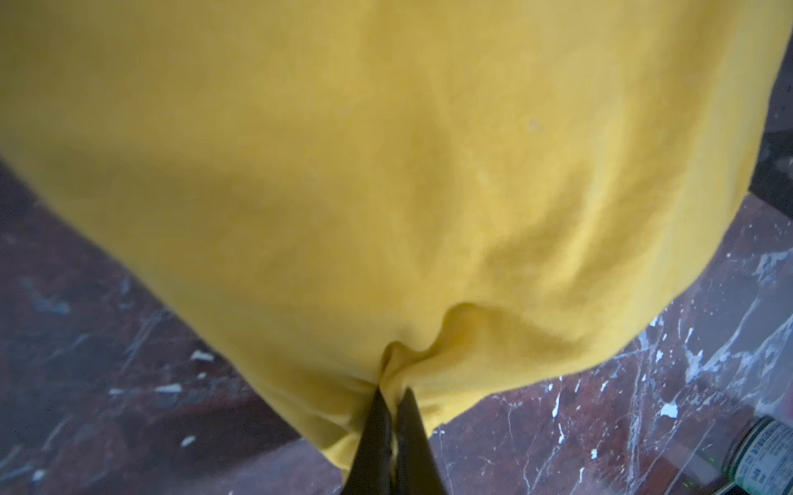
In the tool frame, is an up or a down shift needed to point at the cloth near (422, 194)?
up
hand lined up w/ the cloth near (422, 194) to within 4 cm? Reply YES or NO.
NO
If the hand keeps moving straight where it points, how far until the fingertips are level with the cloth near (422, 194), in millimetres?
9 mm
